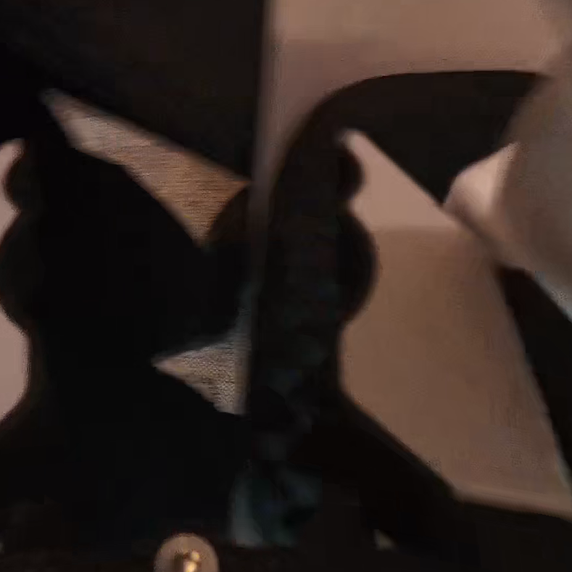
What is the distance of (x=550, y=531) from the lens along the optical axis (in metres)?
0.068

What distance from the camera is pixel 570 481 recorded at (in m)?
0.073

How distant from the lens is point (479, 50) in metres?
0.222

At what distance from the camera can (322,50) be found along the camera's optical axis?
23.6cm

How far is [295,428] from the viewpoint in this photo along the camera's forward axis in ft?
0.690

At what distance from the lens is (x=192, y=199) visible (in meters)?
0.230

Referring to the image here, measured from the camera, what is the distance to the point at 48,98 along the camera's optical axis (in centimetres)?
18.2

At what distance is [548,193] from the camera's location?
12.6 cm

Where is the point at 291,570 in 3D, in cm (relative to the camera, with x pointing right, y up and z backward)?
(0.0, -2.4, -5.7)

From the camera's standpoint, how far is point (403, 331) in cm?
8.6
